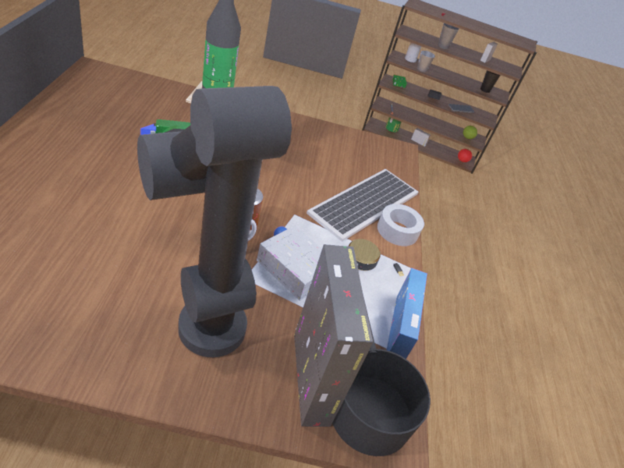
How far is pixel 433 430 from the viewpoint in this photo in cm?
180.8

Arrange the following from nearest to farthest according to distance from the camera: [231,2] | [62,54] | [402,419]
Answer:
[402,419] < [231,2] < [62,54]

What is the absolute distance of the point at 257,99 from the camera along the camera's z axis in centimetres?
69.8

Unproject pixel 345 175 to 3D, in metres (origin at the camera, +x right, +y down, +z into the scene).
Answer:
(0.102, -0.175, 1.557)

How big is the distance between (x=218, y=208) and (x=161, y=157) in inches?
4.51

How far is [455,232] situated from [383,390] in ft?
5.73

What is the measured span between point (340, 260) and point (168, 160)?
1.076ft

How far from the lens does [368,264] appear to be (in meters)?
1.26

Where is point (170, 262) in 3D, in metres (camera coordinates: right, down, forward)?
(-0.320, 0.064, 1.167)

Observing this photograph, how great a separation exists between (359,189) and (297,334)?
22.63 inches

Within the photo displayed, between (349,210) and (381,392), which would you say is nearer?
(381,392)

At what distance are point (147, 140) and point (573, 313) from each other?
223.7cm

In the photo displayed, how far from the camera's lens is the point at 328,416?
935mm

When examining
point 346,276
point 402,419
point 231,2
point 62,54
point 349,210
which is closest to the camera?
point 346,276

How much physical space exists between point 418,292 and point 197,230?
546 mm

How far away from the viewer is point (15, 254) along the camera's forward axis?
1092mm

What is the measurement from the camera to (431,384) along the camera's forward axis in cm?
194.5

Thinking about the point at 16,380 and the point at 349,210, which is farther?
the point at 349,210

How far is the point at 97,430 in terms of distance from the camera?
156.4 centimetres

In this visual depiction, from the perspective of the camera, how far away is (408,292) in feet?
3.66

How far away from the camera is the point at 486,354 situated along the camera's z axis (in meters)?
2.11

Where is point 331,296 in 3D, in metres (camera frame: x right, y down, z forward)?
(0.032, 0.099, 0.827)

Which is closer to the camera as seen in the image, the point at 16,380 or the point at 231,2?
the point at 16,380
